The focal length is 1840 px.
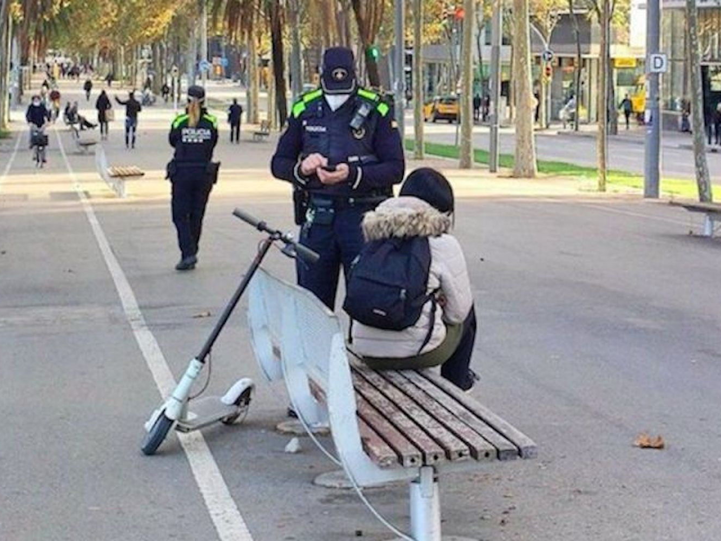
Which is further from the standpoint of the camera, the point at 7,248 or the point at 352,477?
the point at 7,248

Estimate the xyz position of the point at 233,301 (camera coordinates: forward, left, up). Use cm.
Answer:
(839, 58, -14)

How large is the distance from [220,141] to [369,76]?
10004 millimetres

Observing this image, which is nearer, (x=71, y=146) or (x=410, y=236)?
(x=410, y=236)

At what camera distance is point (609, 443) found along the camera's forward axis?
8.92 meters

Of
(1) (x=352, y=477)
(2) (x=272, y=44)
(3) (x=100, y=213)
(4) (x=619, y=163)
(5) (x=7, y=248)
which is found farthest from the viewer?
(2) (x=272, y=44)

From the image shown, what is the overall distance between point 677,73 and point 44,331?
66.7 m

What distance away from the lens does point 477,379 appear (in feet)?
31.3

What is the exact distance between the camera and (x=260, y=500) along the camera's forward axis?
25.6 feet

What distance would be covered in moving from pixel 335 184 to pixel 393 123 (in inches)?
20.1

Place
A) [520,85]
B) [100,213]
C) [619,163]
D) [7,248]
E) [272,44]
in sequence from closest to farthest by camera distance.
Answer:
[7,248]
[100,213]
[520,85]
[619,163]
[272,44]

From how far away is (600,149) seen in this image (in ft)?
109

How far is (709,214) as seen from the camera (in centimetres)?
2172

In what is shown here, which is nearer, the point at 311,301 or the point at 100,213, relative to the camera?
the point at 311,301

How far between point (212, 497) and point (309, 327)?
0.86 metres

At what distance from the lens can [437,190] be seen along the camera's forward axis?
8.03 m

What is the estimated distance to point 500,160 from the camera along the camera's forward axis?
46302 mm

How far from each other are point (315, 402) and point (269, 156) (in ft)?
127

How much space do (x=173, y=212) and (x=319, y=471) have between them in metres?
9.80

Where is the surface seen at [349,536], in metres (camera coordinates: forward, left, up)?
(7.15, 0.04, -1.04)

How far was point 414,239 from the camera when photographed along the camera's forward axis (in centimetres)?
777

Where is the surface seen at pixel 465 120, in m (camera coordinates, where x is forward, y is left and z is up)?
(41.34, -2.36, 3.38)

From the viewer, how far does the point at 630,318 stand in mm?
13728
